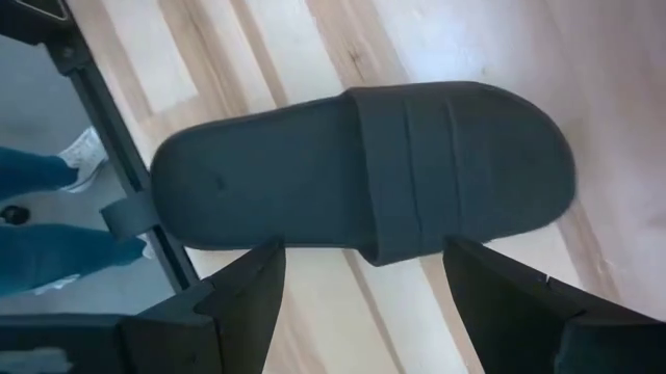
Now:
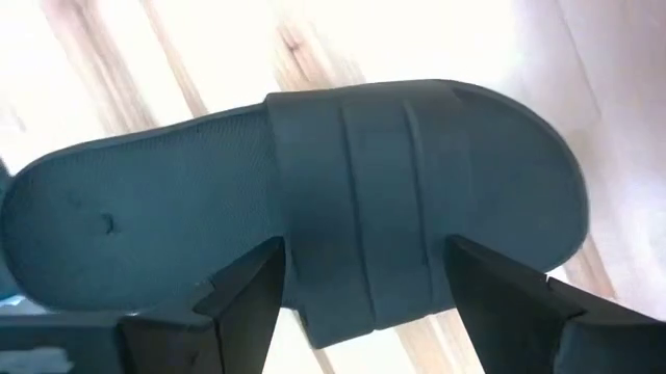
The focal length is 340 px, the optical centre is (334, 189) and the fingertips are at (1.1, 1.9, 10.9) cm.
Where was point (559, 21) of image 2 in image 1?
[551, 24]
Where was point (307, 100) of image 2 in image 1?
[380, 95]
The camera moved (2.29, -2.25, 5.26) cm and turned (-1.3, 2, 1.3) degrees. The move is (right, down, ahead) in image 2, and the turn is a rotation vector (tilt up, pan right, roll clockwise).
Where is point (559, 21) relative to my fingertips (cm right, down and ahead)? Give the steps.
Match in image 1: (551, 24)
Lens distortion: too large to triangulate
Depth ~ 15.3 cm
Right of the camera ~ 10.3 cm
Down from the camera ~ -7.7 cm
Offset = (right, down, depth) - fingertips = (10.3, -7.7, 15.3) - (1.1, 1.9, 10.9) = (9.2, -9.6, 4.4) cm
Between the fingers? no
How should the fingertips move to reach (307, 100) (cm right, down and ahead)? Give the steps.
Match in image 1: (380, 95)
Lens distortion: small
With the camera's turn undone = (380, 95) rotated by (1.3, -2, -1.3) degrees = (366, 86)
Shift in x = 366 - 307 = 59 px
Pixels from centre = 366 - 334 = 32 px
Depth = (focal length * move right - pixels from centre * move ahead) / shift = (340 * 2.29 - 32 * 5.26) / 59 = (778.6 - 168.32) / 59 = 610.28 / 59 = 10.3 cm
Right of the camera = (x - centre x) * depth / focal length = (307 - 334) * 10.3 / 340 = -0.8 cm
Down from the camera = (y - centre y) * depth / focal length = (100 - 189) * 10.3 / 340 = -2.7 cm
Offset = (right, down, depth) - fingertips = (-0.8, -2.7, 10.3) - (1.1, 1.9, 10.9) = (-1.9, -4.6, -0.6) cm
Between the fingers? no
